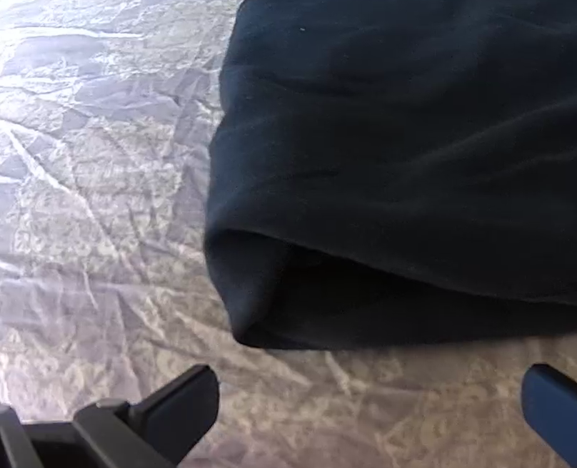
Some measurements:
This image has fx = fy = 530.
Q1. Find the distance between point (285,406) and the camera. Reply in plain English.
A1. The scene depth at point (285,406) is 17.9cm.

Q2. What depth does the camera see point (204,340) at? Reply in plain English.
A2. Looking through the camera, point (204,340) is about 20.0cm away.

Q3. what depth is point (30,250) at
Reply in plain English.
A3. The camera is separated from point (30,250) by 24.1cm.

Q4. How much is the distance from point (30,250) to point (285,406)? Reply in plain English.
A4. Point (285,406) lies at a distance from point (30,250) of about 15.0cm.

